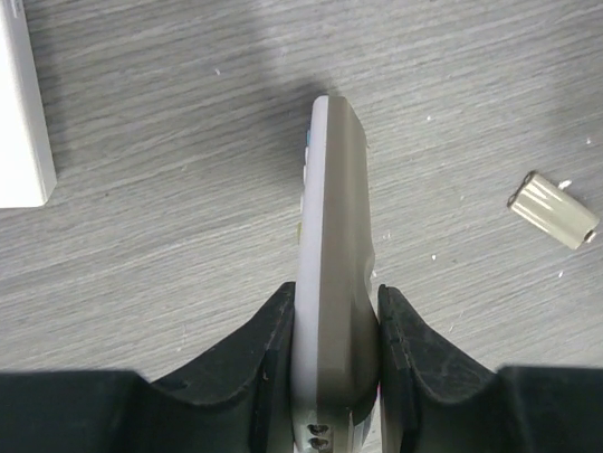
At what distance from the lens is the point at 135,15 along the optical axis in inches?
7.10

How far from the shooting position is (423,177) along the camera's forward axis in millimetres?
236

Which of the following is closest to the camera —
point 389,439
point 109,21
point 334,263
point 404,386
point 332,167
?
point 404,386

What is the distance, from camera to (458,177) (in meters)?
0.240

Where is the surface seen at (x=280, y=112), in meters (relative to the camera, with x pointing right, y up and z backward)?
(-0.008, 0.048, -0.207)

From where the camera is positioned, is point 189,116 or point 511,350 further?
point 511,350

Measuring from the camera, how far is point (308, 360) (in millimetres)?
104

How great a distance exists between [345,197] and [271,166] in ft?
0.275

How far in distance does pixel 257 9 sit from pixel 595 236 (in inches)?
9.32

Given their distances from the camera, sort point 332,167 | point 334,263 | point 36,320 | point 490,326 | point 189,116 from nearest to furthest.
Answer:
point 334,263 < point 332,167 < point 189,116 < point 36,320 < point 490,326

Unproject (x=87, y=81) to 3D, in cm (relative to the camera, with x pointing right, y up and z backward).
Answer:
(-7.9, 5.4, -18.7)

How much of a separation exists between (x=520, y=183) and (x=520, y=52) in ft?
0.228

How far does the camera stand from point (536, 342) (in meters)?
0.314

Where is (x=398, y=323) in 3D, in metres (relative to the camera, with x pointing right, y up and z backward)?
(0.021, -0.022, -0.105)

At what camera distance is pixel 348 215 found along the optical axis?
0.441ft

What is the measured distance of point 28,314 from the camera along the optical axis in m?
0.225

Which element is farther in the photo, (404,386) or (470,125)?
(470,125)

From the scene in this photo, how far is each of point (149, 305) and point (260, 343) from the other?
0.509 ft

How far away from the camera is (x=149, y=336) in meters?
0.244

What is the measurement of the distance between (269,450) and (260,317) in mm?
37

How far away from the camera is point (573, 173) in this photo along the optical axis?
0.256m

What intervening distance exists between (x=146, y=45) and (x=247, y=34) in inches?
1.48

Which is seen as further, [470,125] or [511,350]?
[511,350]
